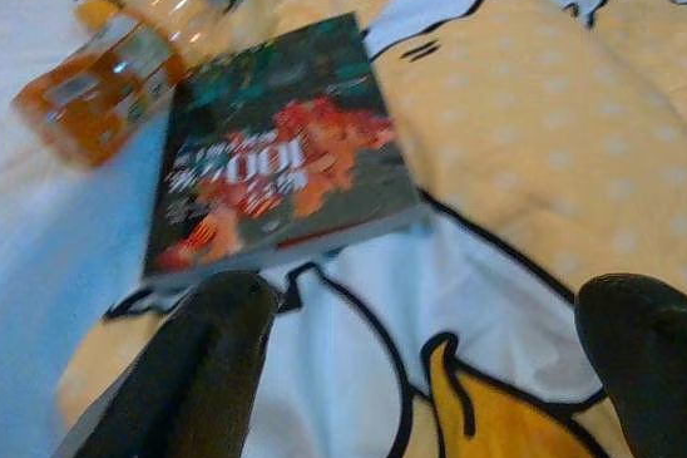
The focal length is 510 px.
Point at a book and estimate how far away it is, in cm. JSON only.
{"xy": [282, 153], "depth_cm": 28.0}
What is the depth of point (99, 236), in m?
0.278
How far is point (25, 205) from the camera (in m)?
0.300
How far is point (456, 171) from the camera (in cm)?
25.3
